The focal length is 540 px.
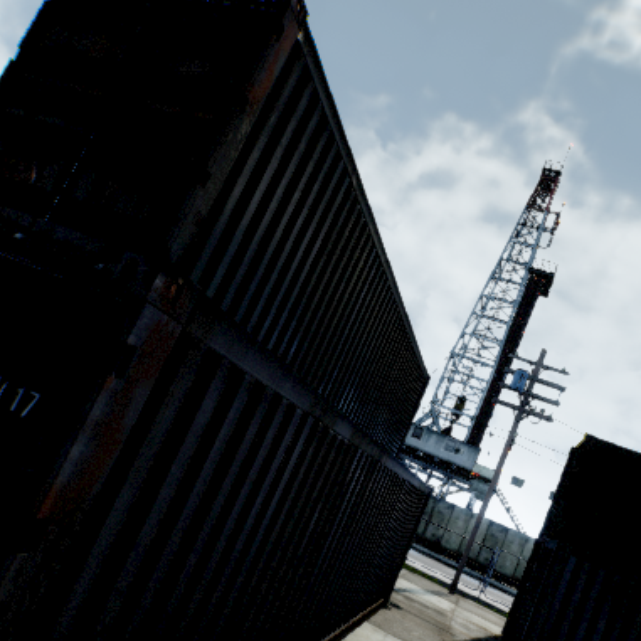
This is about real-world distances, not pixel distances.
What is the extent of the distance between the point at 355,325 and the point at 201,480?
5949 mm

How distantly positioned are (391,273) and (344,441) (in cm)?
485

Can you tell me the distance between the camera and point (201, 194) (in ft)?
14.6

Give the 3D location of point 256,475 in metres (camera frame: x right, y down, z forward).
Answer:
(-0.44, 1.07, 3.63)

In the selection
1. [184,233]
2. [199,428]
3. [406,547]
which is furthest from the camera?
[406,547]

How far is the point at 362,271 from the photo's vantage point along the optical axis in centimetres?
828

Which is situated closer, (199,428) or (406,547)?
(199,428)

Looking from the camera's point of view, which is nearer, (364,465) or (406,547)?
(364,465)

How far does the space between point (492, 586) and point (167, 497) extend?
106 feet

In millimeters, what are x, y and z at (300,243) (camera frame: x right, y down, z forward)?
(-220, -850, 6266)

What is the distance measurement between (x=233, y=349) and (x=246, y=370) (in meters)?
0.24

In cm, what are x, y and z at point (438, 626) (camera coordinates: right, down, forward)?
(286, 745, 1219)

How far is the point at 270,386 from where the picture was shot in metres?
3.34

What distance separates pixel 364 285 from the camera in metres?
8.52

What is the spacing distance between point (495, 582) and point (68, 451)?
3457 centimetres

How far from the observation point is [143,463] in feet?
8.07

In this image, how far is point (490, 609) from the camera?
18.7 m

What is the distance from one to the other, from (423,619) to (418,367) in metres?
6.27

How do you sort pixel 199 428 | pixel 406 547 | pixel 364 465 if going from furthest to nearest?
pixel 406 547 → pixel 364 465 → pixel 199 428

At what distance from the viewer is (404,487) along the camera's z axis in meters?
9.19

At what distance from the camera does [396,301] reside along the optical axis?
33.7ft

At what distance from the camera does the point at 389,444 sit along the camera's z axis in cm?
1380
